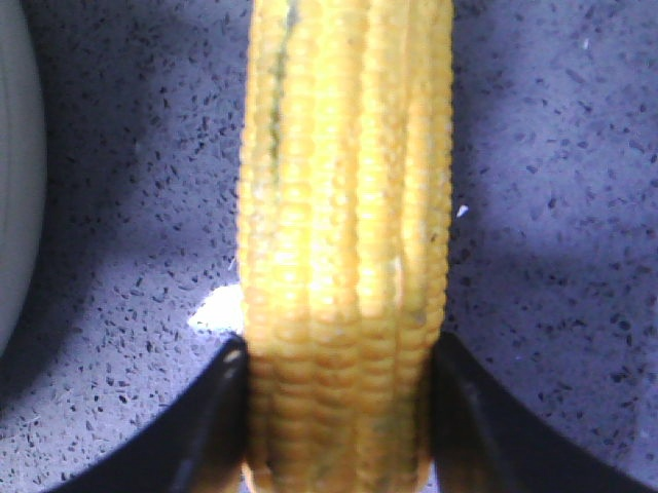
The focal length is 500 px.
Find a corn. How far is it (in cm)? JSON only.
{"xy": [343, 223], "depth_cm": 9.7}
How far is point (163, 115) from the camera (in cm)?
15.9
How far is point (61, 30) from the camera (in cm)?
16.5
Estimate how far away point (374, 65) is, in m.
0.099
